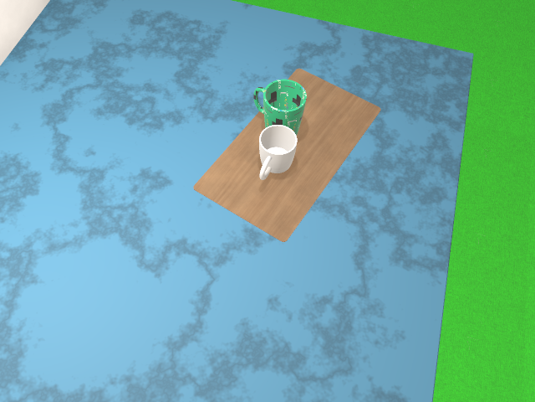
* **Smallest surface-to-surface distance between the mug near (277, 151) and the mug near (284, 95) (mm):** 7
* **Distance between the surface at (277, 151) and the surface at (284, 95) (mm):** 125
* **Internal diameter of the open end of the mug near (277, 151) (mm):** 73
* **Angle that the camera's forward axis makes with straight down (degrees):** 32
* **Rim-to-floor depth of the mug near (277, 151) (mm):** 67
